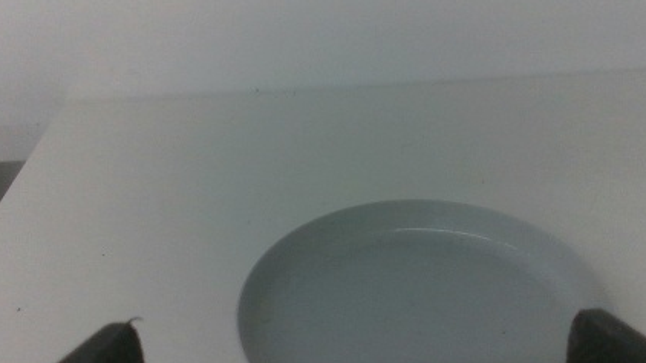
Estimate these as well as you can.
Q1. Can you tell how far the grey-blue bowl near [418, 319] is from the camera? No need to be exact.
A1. approx. 36 cm

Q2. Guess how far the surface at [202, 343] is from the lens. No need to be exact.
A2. approx. 35 cm

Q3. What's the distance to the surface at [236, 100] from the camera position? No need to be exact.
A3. approx. 62 cm

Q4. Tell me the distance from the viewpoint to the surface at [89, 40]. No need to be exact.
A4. approx. 60 cm

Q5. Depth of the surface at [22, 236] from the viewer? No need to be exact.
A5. approx. 45 cm

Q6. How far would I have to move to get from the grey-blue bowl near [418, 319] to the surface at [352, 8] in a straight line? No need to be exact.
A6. approx. 32 cm

